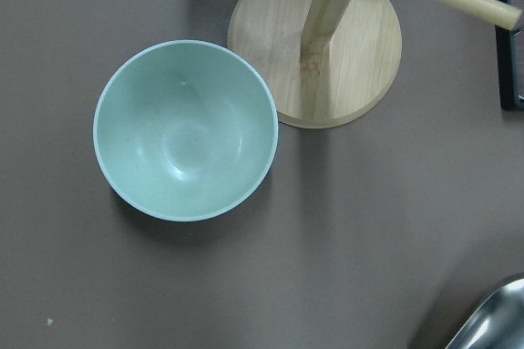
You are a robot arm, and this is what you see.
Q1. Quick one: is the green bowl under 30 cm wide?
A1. yep

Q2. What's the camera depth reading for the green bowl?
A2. 35.6 cm

